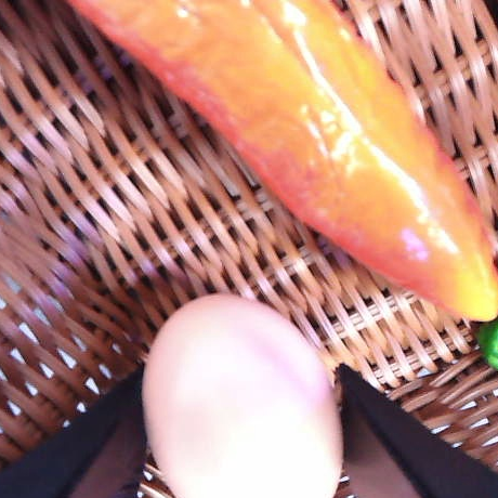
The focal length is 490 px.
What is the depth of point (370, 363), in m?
0.142
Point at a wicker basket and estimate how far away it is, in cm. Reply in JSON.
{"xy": [69, 205], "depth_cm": 12.2}
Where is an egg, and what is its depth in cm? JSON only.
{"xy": [240, 410], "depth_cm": 9.4}
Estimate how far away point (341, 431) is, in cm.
10.7
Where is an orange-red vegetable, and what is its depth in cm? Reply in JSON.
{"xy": [278, 73], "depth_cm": 8.3}
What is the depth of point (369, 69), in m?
0.090
